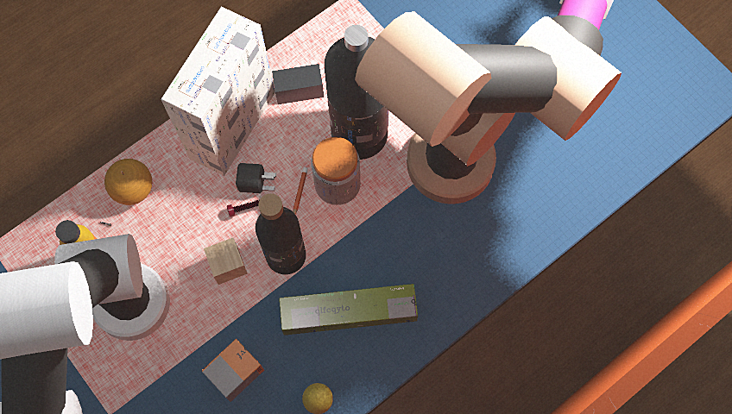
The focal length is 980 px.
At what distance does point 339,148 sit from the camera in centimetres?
139.9

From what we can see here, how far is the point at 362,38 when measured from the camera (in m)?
1.232

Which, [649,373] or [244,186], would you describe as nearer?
[649,373]

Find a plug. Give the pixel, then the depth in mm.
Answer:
[253, 178], 1464 mm

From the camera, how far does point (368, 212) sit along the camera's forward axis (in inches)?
58.49

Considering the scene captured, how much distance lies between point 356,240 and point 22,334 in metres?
0.627

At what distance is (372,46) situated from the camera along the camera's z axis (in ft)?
3.441

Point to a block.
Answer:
[298, 84]

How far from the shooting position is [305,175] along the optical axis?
1.499 metres

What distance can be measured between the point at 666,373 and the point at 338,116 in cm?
120.9

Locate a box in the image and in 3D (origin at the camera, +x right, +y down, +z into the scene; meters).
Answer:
(221, 90), at (-0.195, -0.156, 1.326)

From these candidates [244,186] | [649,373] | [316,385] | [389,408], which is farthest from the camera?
[389,408]

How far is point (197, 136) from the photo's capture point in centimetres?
138.7

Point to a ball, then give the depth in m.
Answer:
(318,398), 1.354 m

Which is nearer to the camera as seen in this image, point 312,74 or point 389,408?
point 312,74

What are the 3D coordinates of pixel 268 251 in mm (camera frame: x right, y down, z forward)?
(-133, 61, 1350)

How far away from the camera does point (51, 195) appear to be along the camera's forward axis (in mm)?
2371

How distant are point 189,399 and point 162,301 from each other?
0.475 feet

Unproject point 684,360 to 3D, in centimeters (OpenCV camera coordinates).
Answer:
(72.0, 34.9, 222.9)

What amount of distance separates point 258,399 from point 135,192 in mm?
351

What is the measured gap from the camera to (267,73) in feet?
4.827
